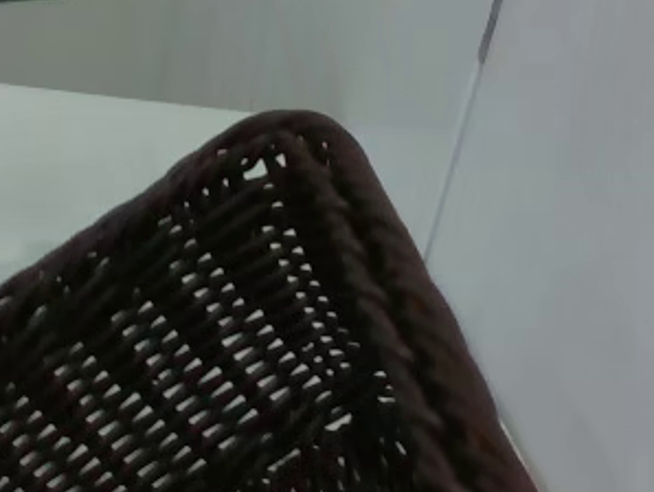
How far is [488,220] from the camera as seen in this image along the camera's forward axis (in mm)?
602

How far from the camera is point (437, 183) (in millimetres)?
666

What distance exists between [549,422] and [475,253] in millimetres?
106

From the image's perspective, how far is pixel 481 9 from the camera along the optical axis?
64.1 cm

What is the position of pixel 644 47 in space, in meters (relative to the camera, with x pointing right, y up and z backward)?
(0.117, 0.074, -0.495)

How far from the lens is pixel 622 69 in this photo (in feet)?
1.67

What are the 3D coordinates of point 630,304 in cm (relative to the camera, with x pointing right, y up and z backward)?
(10.9, -2.1, -48.2)

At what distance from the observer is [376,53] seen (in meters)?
0.78

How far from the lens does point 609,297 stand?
0.50 meters

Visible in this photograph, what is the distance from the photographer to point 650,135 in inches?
19.11

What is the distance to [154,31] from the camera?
4.538 ft

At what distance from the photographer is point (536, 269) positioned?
55.3cm

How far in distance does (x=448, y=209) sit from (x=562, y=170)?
108mm

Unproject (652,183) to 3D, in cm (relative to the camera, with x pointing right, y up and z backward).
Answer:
(11.7, 2.3, -48.0)
